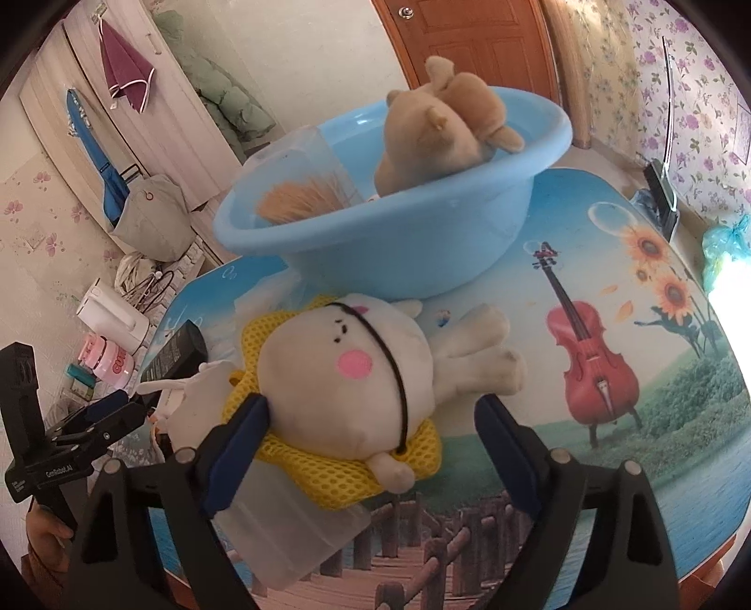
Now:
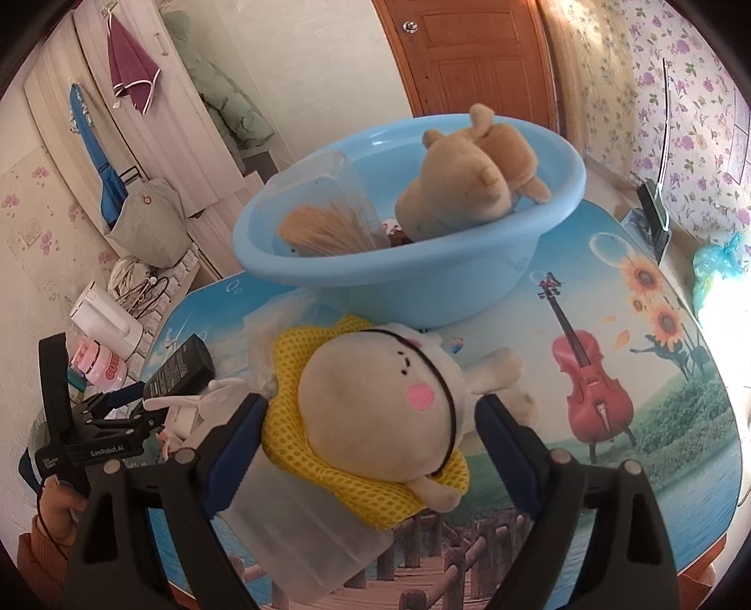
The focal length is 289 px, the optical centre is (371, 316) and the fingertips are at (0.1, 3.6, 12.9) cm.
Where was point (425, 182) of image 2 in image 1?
[387, 140]
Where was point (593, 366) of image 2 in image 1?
[593, 340]
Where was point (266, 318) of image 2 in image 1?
[255, 299]
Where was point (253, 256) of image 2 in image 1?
[231, 233]
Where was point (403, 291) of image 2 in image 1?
[376, 258]
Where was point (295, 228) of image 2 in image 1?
[274, 206]
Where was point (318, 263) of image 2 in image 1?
[284, 230]
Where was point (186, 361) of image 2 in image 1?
[179, 346]
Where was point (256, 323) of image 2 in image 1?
[246, 305]
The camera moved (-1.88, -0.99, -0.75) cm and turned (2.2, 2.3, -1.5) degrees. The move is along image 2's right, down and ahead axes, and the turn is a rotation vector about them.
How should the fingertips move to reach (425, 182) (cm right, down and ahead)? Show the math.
In image 1: (387, 140)
Lens distortion: significant, but it mostly cancels in the depth
With the camera's turn undone = (387, 140) rotated by (-2.2, -2.3, 1.5) degrees = (380, 155)
Shift in x = 380 - 425 = -45 px
Pixels from centre = 380 - 371 = 9 px
Depth = (focal length × move right - pixels from centre × move ahead) / shift = (289 × (-1.88) - 9 × (-0.75)) / (-45) = (-543.32 - (-6.75)) / (-45) = -536.57 / (-45) = 11.9 cm
Right of the camera ≈ 2.4 cm
Down from the camera ≈ -6.1 cm
Offset = (right, down, depth) - fingertips = (2.4, -6.1, 11.9) - (0.1, 3.6, 12.9) = (2.3, -9.7, -1.0) cm
If I closed now, would that point be between the fingertips? no
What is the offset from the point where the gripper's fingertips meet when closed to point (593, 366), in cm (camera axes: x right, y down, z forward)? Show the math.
In image 1: (593, 340)
Lens distortion: too large to triangulate
Estimated depth ≈ 13.7 cm
Right of the camera ≈ 13.7 cm
Down from the camera ≈ 3.1 cm
Offset = (right, down, depth) - fingertips = (13.7, 3.1, 13.7) - (0.1, 3.6, 12.9) = (13.6, -0.5, 0.8) cm
If I closed now, would that point be between the fingertips? no
